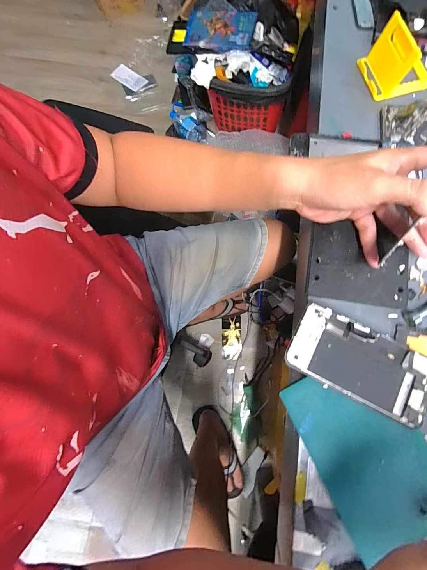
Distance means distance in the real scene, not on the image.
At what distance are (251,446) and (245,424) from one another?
0.068m

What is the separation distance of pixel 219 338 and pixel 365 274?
77.9 cm

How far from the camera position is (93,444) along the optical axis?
19.75 inches

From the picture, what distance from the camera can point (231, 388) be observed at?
39.06 inches

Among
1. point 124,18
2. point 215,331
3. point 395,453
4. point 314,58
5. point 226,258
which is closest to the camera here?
point 395,453

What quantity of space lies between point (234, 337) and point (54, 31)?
1.650m

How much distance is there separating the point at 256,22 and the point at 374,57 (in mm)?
636

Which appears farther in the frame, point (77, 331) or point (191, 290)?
point (191, 290)

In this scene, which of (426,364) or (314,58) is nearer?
(426,364)

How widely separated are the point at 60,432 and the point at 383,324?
1.109ft

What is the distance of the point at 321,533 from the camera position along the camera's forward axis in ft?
0.885

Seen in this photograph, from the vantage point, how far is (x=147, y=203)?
363 millimetres

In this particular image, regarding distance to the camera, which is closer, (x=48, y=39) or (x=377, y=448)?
(x=377, y=448)

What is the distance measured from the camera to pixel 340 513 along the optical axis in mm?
269

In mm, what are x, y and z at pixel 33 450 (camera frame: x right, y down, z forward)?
(-141, 131, 253)

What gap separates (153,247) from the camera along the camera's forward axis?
570mm

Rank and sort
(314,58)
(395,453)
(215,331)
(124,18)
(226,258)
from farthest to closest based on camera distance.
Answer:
(124,18)
(215,331)
(314,58)
(226,258)
(395,453)

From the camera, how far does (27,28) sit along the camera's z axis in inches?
54.22

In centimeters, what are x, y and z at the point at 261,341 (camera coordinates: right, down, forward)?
(18.1, 20.0, 101.9)

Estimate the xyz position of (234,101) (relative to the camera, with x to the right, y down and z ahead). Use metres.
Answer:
(0.072, -0.594, 0.868)

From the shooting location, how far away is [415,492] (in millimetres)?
251

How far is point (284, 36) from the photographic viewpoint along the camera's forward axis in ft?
2.594

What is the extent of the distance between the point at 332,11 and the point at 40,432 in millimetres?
631
